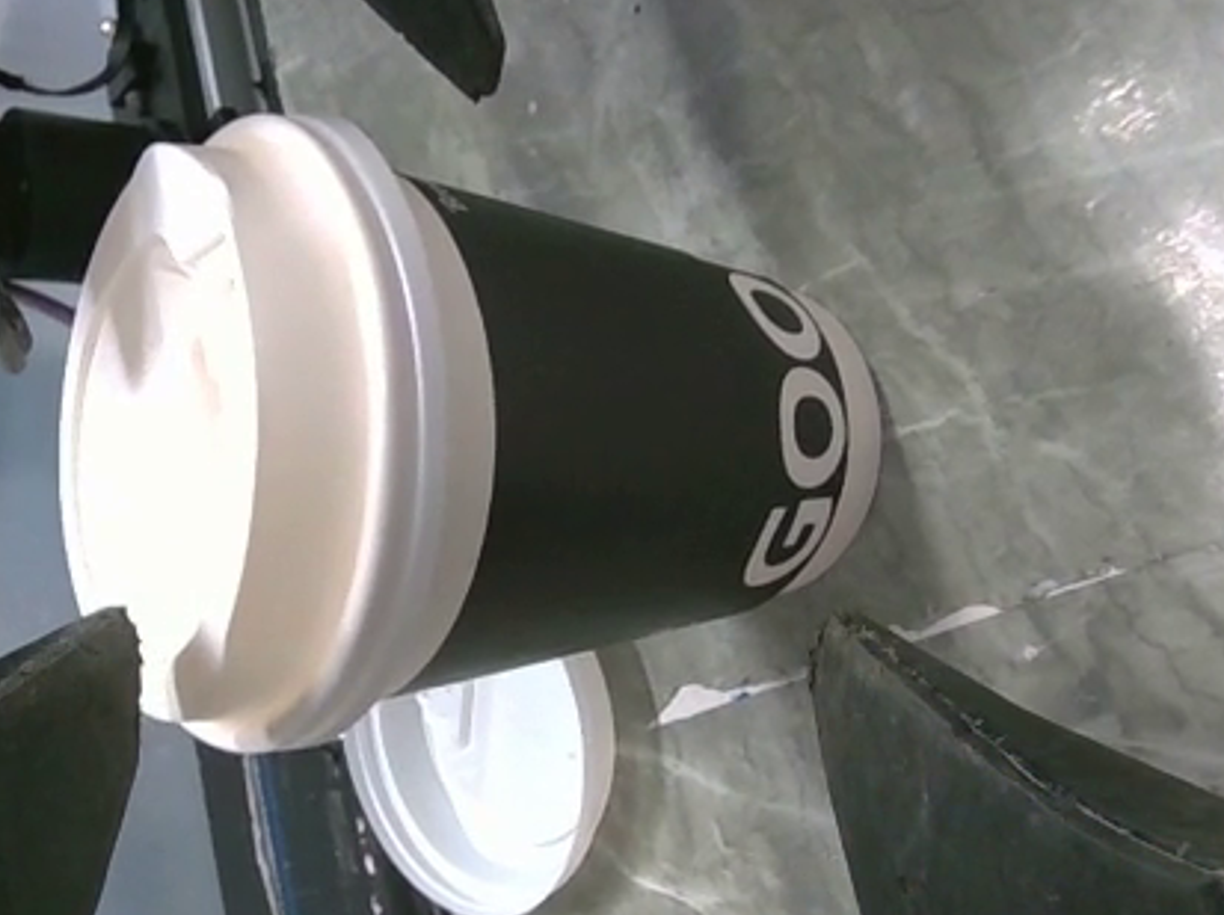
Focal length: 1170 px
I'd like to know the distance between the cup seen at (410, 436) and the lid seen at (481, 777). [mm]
185 millimetres.
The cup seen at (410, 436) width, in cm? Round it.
7 centimetres.
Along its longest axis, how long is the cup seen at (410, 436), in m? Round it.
0.12 metres.
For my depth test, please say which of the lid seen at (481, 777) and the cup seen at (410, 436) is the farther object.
The lid.
